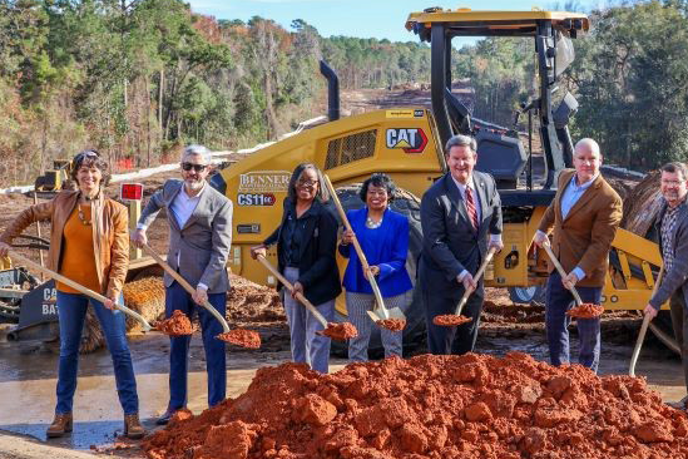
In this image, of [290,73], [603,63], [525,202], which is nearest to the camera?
[525,202]

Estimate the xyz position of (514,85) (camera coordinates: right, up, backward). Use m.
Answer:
(3.03, 2.55, -17.07)

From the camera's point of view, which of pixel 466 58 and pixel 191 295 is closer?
pixel 191 295

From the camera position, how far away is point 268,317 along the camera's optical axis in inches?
397

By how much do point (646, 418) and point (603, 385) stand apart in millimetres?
350

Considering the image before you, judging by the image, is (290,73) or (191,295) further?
(290,73)

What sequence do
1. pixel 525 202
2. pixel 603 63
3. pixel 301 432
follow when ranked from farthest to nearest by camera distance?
1. pixel 603 63
2. pixel 525 202
3. pixel 301 432

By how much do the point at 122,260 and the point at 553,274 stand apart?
9.13 ft

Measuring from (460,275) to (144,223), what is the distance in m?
1.98

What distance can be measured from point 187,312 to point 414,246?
7.37 ft

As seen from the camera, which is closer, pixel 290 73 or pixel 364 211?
pixel 364 211

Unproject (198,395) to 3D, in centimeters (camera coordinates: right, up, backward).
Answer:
(-106, -121, -719)

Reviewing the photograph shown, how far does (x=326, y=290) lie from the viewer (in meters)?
6.12

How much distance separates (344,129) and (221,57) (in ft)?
129

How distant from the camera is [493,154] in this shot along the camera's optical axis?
27.4ft

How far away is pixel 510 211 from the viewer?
8.21 meters

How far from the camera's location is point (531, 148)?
835cm

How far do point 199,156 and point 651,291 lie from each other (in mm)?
3769

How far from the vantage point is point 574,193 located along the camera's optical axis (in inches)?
247

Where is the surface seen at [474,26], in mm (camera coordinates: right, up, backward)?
(1121, 1742, -8269)

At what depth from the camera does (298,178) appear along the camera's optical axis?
597cm

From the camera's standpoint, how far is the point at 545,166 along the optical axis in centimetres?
837

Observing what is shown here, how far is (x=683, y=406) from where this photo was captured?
6205 millimetres
